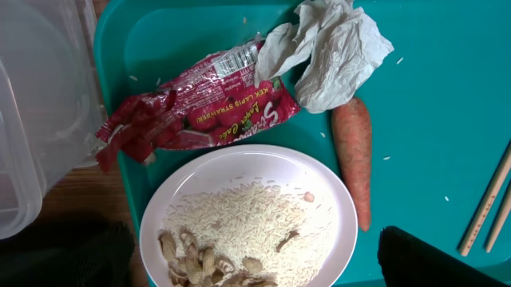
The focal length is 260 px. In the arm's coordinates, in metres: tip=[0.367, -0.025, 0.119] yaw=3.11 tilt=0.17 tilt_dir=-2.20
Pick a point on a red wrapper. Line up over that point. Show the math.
Red wrapper: pixel (206, 110)
Spot straight below the gripper: (241, 148)
Error right in the image: about -0.025 m
Error up in the image: about 0.027 m
Image right, in the arm's axes = (cos(yaw), sin(yaw)) = (cos(3.11), sin(3.11)) = (-1.000, 0.032)
Image up, in the arm's axes = (-sin(yaw), cos(yaw)) = (-0.032, -1.000)
Move = error right * image right + error up * image up = -0.025 * (-1.000, 0.032) + 0.027 * (-0.032, -1.000) = (0.024, -0.028) m
New position = tip + move = (0.367, -0.025) + (0.024, -0.028) = (0.391, -0.053) m
Distance to move = sqrt(0.024^2 + (-0.028)^2) = 0.037 m
Lined up before moving (within 0.02 m)? 0.037 >= 0.02, so no
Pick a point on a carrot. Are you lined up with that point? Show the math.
Carrot: pixel (350, 114)
Spot straight below the gripper: (241, 148)
Error right in the image: about 0.079 m
Error up in the image: about 0.026 m
Image right, in the arm's axes = (cos(yaw), sin(yaw)) = (cos(3.11), sin(3.11)) = (-1.000, 0.032)
Image up, in the arm's axes = (-sin(yaw), cos(yaw)) = (-0.032, -1.000)
Move = error right * image right + error up * image up = 0.079 * (-1.000, 0.032) + 0.026 * (-0.032, -1.000) = (-0.080, -0.023) m
New position = tip + move = (0.367, -0.025) + (-0.080, -0.023) = (0.287, -0.048) m
Distance to move = sqrt((-0.080)^2 + (-0.023)^2) = 0.083 m
Lined up (within 0.02 m)? 0.083 >= 0.02, so no
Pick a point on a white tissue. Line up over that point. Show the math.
White tissue: pixel (336, 35)
Spot straight below the gripper: (241, 148)
Error right in the image: about 0.050 m
Error up in the image: about 0.076 m
Image right, in the arm's axes = (cos(yaw), sin(yaw)) = (cos(3.11), sin(3.11)) = (-1.000, 0.032)
Image up, in the arm's axes = (-sin(yaw), cos(yaw)) = (-0.032, -1.000)
Move = error right * image right + error up * image up = 0.050 * (-1.000, 0.032) + 0.076 * (-0.032, -1.000) = (-0.052, -0.074) m
New position = tip + move = (0.367, -0.025) + (-0.052, -0.074) = (0.315, -0.099) m
Distance to move = sqrt((-0.052)^2 + (-0.074)^2) = 0.090 m
Lined up before moving (within 0.02 m)? 0.090 >= 0.02, so no
